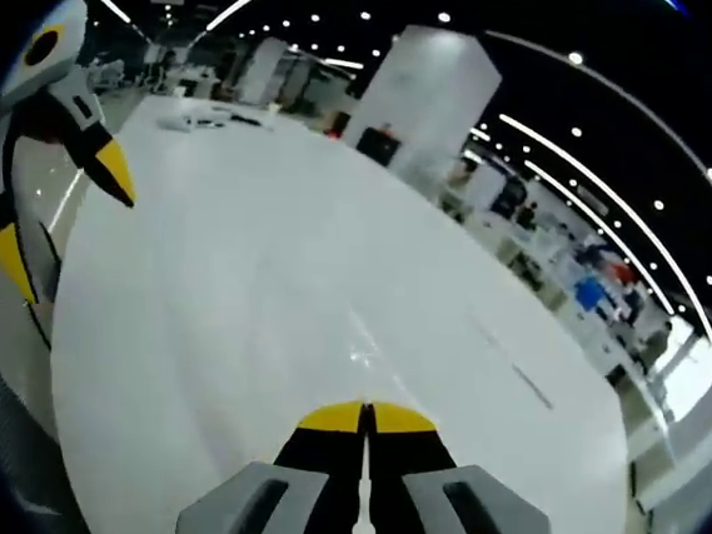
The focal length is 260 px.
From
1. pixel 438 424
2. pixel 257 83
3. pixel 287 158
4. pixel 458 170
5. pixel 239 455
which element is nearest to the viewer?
pixel 239 455

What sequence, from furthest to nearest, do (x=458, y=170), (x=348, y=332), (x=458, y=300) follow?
(x=458, y=170) → (x=458, y=300) → (x=348, y=332)

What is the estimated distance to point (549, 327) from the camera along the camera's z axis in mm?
688

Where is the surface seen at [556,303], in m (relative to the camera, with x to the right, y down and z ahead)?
(2.036, 0.357, 2.119)

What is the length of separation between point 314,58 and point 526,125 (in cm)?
440.7

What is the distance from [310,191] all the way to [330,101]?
522.4cm

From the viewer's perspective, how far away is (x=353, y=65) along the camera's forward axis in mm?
4342

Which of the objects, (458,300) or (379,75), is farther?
(379,75)

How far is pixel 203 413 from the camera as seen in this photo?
15.0 cm

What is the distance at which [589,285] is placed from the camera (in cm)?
165.8

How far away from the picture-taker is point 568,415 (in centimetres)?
33.8

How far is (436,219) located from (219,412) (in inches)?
36.88

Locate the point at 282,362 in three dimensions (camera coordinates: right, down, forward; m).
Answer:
(-0.068, 0.086, 0.224)

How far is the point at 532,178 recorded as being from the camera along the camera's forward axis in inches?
186.57

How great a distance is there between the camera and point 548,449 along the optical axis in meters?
0.251

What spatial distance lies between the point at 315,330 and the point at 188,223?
22.8 cm

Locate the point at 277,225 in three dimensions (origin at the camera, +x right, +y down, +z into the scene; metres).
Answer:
(-0.126, -0.066, 0.406)

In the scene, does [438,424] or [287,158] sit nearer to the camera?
[438,424]

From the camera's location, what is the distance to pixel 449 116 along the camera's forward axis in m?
2.440

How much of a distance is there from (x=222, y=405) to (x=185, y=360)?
0.160 feet

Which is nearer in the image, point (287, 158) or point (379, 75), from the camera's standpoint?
point (287, 158)

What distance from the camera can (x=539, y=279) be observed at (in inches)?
144.03

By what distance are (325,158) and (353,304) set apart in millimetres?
779
